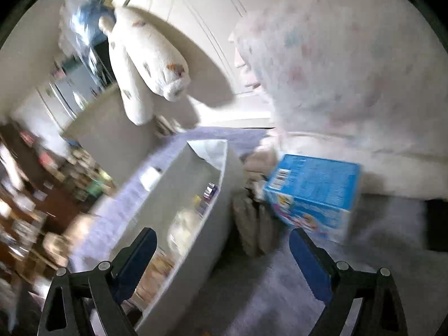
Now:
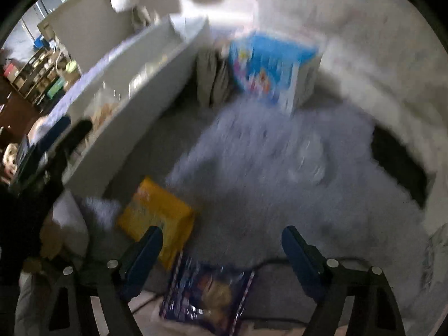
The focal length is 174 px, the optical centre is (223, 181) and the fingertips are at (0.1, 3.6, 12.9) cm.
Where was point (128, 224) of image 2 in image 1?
out of view
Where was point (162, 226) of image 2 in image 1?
out of view
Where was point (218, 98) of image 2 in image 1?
[265, 246]
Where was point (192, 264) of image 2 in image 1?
out of view
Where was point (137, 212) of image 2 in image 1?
out of view
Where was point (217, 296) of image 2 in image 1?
out of view
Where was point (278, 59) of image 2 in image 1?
[322, 207]
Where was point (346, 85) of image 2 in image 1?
[391, 179]
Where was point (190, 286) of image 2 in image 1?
out of view
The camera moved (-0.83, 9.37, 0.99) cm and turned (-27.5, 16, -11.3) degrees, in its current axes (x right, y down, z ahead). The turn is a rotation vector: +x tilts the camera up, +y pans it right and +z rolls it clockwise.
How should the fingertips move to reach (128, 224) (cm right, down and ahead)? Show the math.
In image 1: out of view, so can't triangulate
Depth ≈ 17.0 cm
Right of the camera ≈ -10.6 cm
Down from the camera ≈ 4.8 cm
Offset = (right, down, depth) - fingertips = (-10.6, 4.8, 17.0) - (0.1, 3.6, 12.9) = (-10.7, 1.2, 4.1) cm
Is that point where the fingertips would close? no
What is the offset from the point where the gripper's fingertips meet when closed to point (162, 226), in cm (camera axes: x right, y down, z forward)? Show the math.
In image 1: out of view, so can't triangulate
Depth ≈ 16.3 cm
Right of the camera ≈ -6.0 cm
Down from the camera ≈ 4.5 cm
Offset = (right, down, depth) - fingertips = (-6.0, 4.5, 16.3) - (0.1, 3.6, 12.9) = (-6.1, 0.9, 3.4) cm
Is that point where the fingertips would close? no
